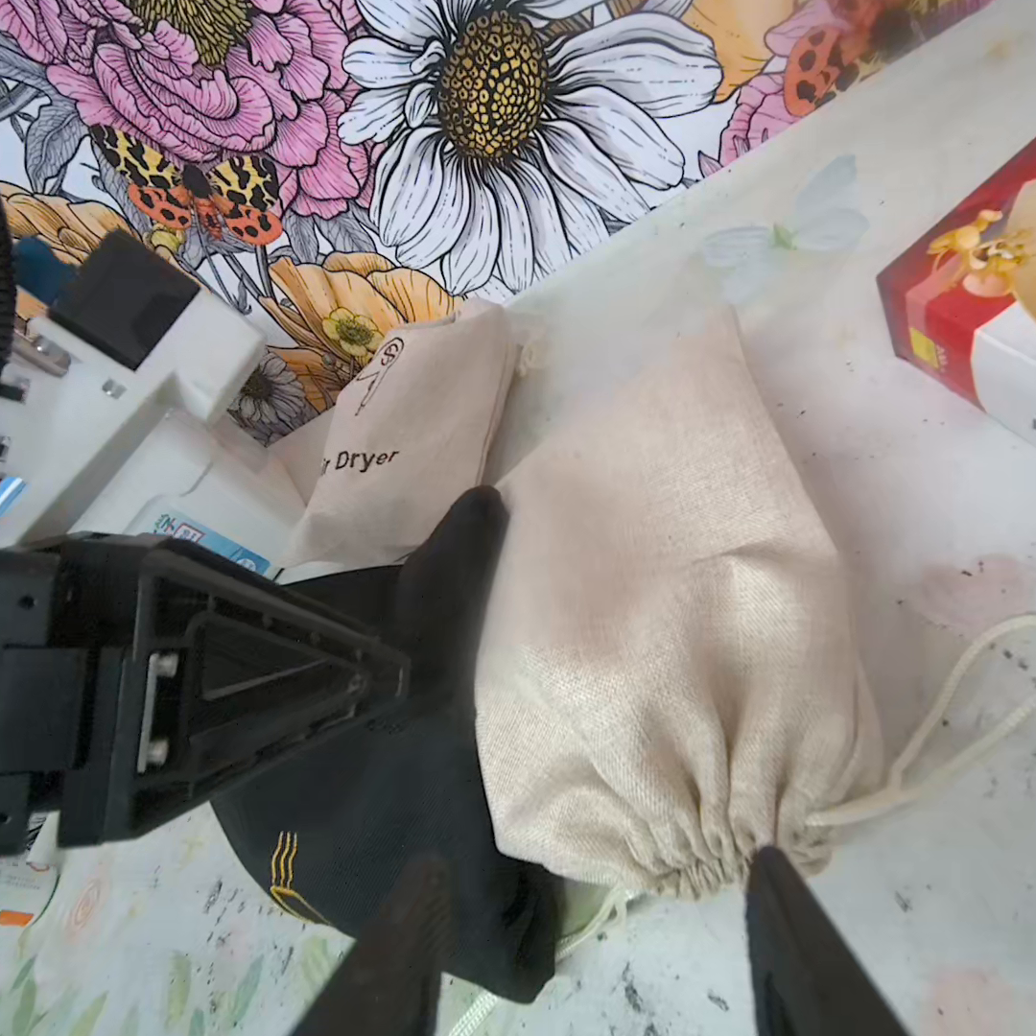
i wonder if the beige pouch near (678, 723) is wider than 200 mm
No
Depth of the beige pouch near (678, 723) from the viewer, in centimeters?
Approximately 18.3 cm
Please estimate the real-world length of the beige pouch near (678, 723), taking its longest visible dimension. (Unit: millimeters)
Approximately 182 mm
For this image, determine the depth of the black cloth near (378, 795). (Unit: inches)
Approximately 9.8 in
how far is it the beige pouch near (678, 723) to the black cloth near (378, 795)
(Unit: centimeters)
Approximately 13.3 cm
